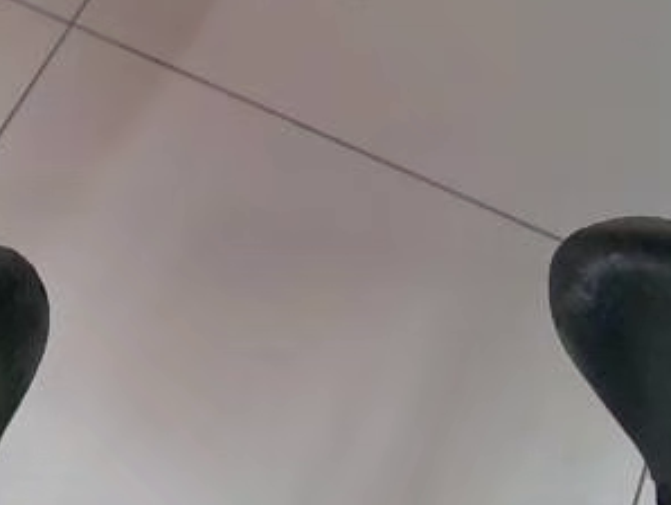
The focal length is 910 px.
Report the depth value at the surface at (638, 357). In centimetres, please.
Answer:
It's about 9.3 cm away.
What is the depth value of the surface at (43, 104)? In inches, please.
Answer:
About 31.0 in.
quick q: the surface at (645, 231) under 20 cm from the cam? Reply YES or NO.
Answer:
YES
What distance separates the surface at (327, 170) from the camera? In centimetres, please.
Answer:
80.5 cm.
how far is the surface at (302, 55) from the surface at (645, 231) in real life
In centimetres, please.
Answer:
That's roughly 76.3 cm.
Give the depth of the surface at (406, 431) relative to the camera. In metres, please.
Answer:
About 0.726 m.
